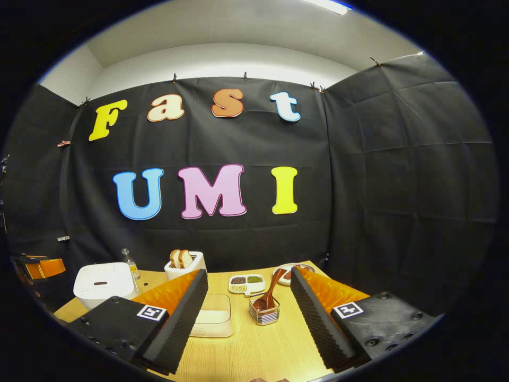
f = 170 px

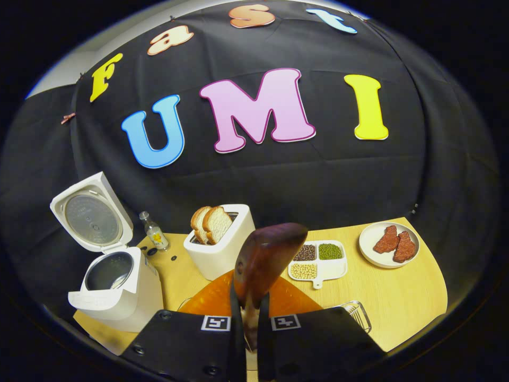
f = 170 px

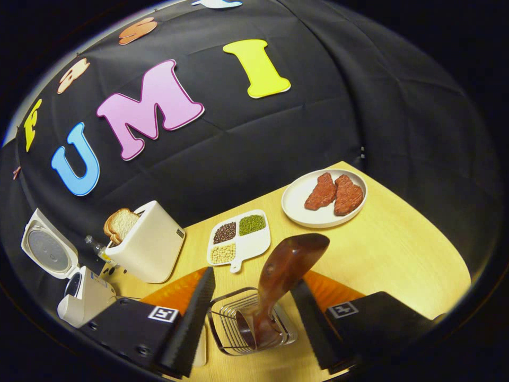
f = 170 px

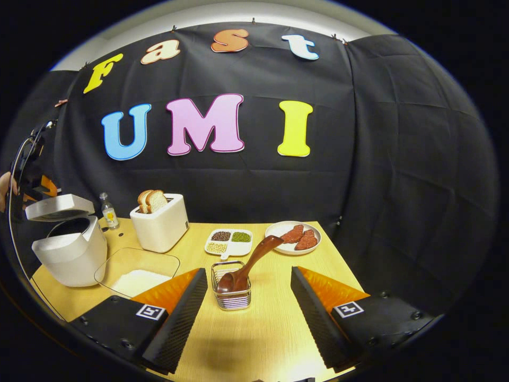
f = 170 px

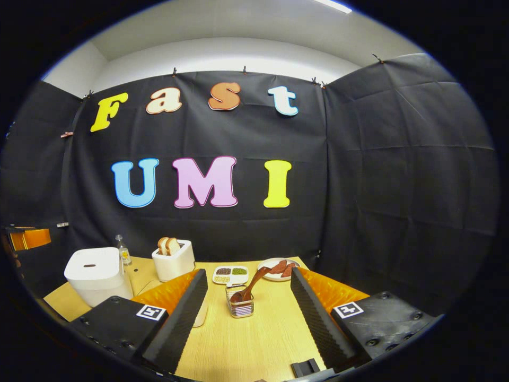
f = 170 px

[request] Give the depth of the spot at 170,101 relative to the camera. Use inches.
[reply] That's 31.2 inches.
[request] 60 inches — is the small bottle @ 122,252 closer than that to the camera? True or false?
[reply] True.
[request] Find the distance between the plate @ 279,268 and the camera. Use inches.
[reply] Looks like 27.9 inches.
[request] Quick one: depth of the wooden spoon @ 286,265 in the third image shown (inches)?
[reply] The depth is 3.1 inches.
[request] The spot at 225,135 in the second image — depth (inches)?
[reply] Somewhere near 21.2 inches.
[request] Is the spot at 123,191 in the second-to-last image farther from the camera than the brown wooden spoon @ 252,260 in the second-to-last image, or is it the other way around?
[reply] The spot at 123,191 in the second-to-last image is the more distant one.
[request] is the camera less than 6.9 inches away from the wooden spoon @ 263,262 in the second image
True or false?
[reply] True.
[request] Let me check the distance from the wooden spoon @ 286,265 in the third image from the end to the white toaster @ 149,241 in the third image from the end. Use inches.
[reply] Approximately 14.9 inches.
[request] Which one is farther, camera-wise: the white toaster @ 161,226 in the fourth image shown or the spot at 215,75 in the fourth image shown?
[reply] My answer is the spot at 215,75 in the fourth image shown.
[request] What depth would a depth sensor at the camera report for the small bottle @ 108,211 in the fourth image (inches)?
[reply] I'd estimate 20.9 inches.
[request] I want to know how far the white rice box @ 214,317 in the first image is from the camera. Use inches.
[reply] Its depth is about 15.6 inches.
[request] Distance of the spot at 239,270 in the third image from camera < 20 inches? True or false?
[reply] True.
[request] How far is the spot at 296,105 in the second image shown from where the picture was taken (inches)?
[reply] The camera is 18.7 inches from the spot at 296,105 in the second image shown.
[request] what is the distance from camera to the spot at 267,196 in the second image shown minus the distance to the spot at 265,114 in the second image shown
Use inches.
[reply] About 4.7 inches further away.
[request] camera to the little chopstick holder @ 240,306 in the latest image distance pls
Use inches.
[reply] Depth: 14.9 inches.
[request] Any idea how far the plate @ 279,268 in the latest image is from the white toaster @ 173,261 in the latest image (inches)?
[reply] Around 18.5 inches.
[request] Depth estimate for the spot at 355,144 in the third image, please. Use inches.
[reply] Roughly 24.2 inches.
